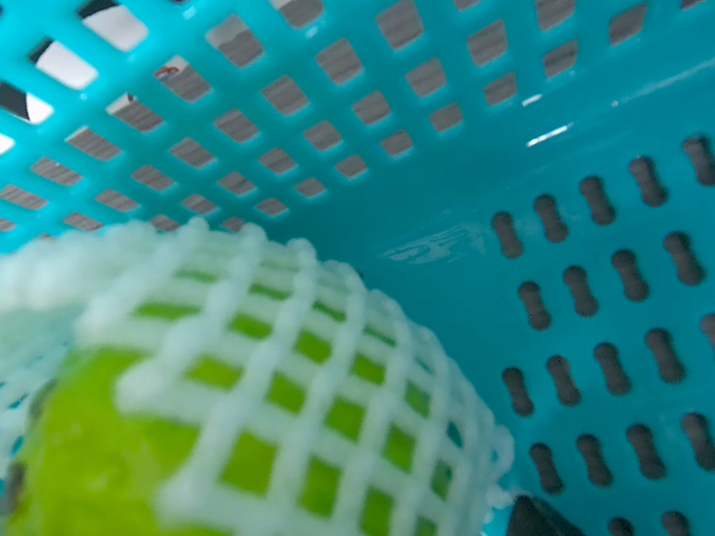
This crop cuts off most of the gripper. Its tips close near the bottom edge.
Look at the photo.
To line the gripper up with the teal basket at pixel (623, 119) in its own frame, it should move 0.06 m to the right and 0.07 m up.
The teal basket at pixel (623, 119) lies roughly 0.10 m from the fingertips.
